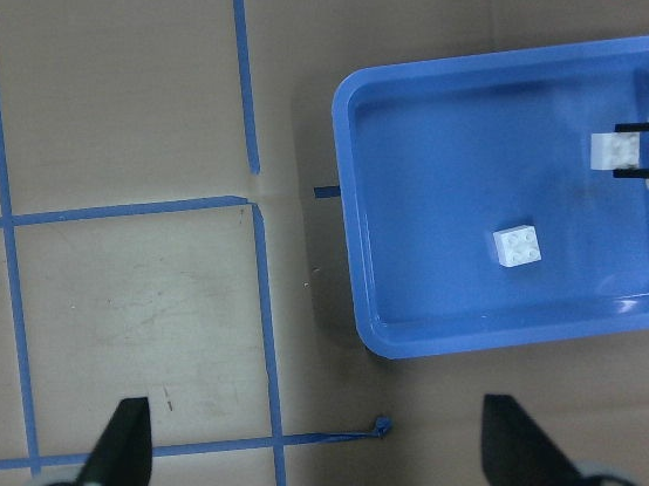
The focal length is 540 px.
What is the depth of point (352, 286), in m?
0.495
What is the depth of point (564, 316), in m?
0.509
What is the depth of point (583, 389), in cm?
53.2
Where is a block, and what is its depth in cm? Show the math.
Position in the image: (517, 246)
Edge pixels: (496, 251), (537, 240)
Span in pixels = √((537 - 496)² + (251 - 240)²) = 42 px
Physical span ≈ 3.8 cm
Distance = focal length · physical span / span in pixels = 540 · 3.8 / 42 = 48.9 cm
